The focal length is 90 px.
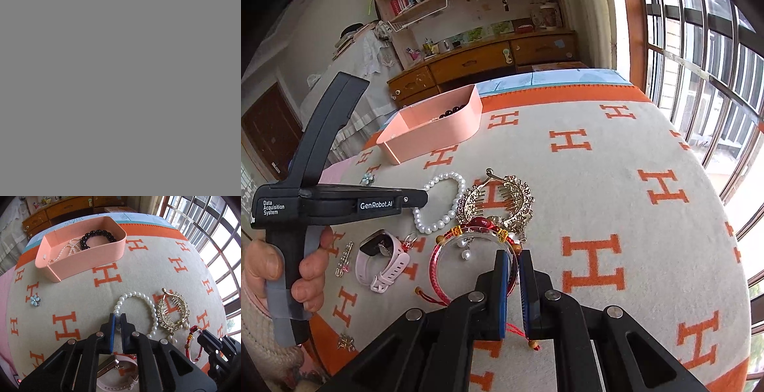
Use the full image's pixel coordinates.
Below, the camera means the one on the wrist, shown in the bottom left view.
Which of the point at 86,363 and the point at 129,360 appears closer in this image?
the point at 86,363

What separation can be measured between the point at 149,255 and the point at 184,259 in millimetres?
115

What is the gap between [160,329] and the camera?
125 millimetres

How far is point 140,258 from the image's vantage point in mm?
180

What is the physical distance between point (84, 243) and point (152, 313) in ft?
0.63

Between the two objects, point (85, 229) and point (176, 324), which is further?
point (85, 229)

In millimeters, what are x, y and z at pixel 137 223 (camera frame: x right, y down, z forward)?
(63, -223, 248)

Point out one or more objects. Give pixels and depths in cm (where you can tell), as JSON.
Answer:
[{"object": "blanket", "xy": [84, 298], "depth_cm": 14.0}, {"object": "blue flower brooch", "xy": [35, 300]}, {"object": "black bead bracelet", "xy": [97, 238]}, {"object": "fine pearl chain", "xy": [72, 247]}, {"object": "pink box", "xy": [84, 262], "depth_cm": 14.2}, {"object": "pearl bracelet", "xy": [152, 307]}]

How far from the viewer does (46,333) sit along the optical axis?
11.0cm

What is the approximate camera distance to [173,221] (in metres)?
0.51

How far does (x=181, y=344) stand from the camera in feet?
0.37

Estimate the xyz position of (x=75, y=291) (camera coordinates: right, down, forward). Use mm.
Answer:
(-72, 2, 144)

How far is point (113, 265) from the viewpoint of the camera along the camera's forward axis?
0.17 meters

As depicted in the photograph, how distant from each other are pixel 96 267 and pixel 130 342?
0.455ft

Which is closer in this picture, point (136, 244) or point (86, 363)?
point (86, 363)

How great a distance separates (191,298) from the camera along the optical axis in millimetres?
150

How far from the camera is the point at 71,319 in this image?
12.5cm

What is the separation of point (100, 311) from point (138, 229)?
0.826 feet
